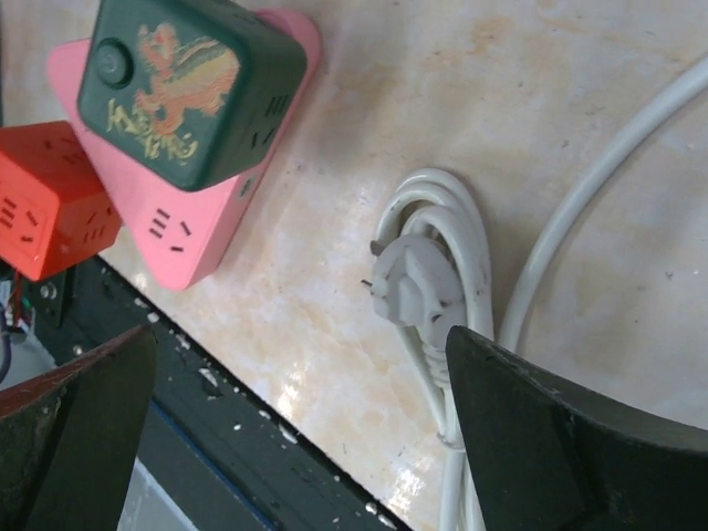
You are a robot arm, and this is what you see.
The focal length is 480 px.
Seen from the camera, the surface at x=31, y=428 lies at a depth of 7.6 centimetres.
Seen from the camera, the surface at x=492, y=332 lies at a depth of 17.4 centimetres.
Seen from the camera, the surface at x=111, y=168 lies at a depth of 23.4 centimetres.
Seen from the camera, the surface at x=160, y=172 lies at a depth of 16.1 centimetres.
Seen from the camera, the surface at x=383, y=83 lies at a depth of 20.5 centimetres.
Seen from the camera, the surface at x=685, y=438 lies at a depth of 7.2 centimetres.
